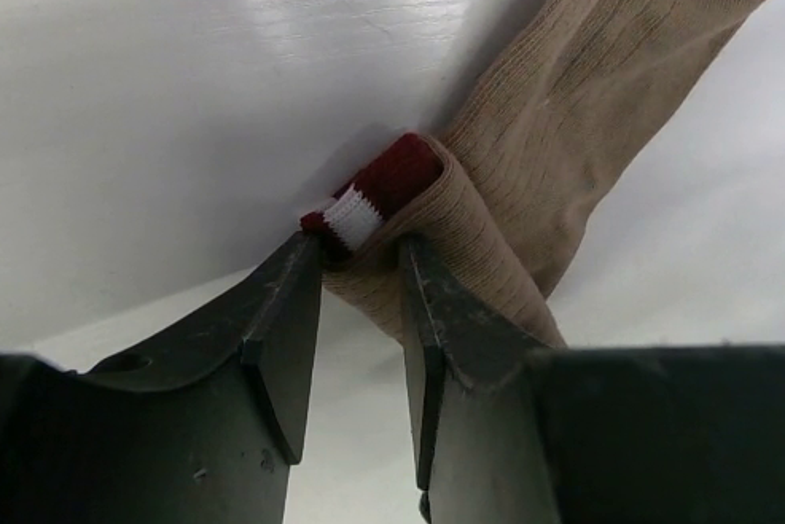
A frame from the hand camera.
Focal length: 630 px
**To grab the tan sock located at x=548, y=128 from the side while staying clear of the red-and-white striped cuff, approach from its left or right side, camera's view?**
right

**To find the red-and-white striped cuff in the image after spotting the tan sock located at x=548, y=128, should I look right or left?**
left

